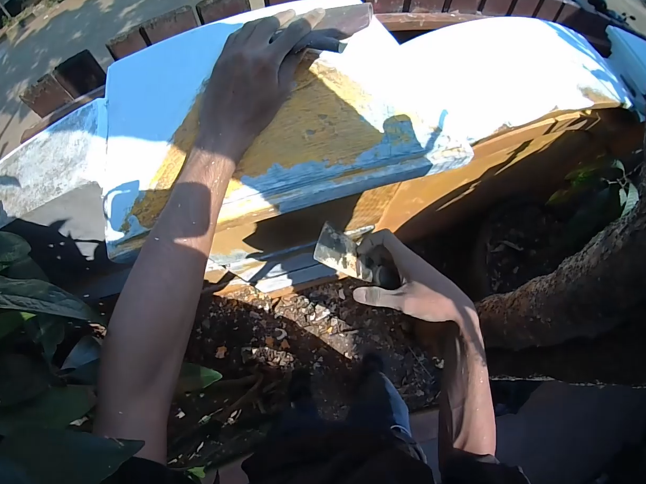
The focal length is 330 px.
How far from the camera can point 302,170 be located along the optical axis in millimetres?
357

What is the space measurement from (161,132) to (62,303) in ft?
0.746

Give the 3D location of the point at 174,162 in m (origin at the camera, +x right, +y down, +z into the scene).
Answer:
(-0.162, -0.090, 0.326)

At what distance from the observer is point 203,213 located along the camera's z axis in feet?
0.883

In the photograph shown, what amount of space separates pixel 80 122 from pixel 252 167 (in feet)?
1.089

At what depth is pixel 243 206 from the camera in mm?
365

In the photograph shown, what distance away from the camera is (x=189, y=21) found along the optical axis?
1.696ft

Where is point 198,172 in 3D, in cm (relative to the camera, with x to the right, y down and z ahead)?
(-11.2, -6.5, 27.6)

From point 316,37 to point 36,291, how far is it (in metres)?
0.325

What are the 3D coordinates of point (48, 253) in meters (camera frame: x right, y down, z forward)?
(-0.568, 0.018, 0.499)

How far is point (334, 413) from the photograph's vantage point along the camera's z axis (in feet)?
4.200

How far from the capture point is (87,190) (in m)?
0.376

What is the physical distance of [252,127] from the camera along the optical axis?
0.997 feet

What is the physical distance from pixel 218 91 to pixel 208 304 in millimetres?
1398

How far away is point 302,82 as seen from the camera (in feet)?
1.090

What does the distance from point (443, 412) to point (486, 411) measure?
0.199ft

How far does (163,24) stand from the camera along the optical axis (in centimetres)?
49.3

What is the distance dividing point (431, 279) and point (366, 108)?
0.210m
